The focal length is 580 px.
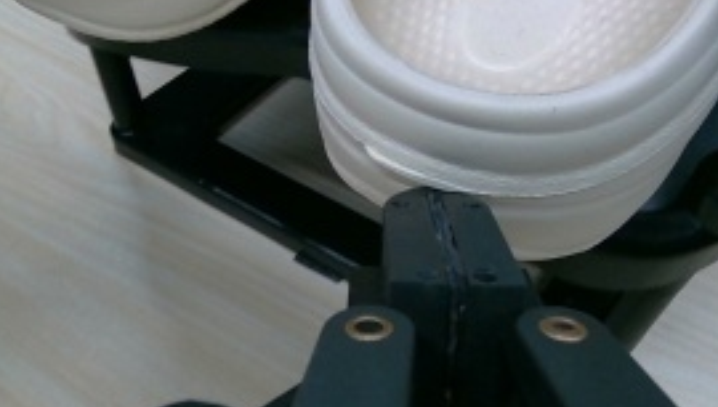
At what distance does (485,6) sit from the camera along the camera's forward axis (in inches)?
5.79

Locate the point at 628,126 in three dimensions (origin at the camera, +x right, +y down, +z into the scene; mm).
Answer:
(45, -13, 94)

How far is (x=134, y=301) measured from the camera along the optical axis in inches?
9.86

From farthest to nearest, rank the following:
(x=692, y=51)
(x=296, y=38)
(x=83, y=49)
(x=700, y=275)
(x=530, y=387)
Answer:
(x=83, y=49) > (x=700, y=275) > (x=296, y=38) > (x=692, y=51) > (x=530, y=387)

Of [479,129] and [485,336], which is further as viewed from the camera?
[479,129]

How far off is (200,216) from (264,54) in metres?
0.11

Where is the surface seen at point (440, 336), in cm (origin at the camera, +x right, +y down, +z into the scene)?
(1.1, 1.8, 7.8)

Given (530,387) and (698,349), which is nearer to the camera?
(530,387)

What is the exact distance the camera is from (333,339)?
6.8cm

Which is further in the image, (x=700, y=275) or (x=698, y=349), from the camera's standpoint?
(x=700, y=275)

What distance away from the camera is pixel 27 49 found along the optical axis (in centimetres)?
36.7

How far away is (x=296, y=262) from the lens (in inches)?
10.48

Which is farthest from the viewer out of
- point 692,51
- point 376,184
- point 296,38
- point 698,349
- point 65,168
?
point 65,168

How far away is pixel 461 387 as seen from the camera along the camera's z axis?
7.8 cm

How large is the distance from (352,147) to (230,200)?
16.3 centimetres

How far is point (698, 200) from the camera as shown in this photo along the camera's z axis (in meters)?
0.15

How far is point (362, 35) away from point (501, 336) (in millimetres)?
60

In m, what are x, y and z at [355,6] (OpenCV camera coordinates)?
(-0.001, -0.042, 0.124)

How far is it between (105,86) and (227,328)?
133mm

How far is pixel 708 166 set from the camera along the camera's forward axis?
14.3cm

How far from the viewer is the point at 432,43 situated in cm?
14.2

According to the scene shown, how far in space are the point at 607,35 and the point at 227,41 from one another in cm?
12.4

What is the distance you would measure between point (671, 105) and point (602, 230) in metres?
0.04
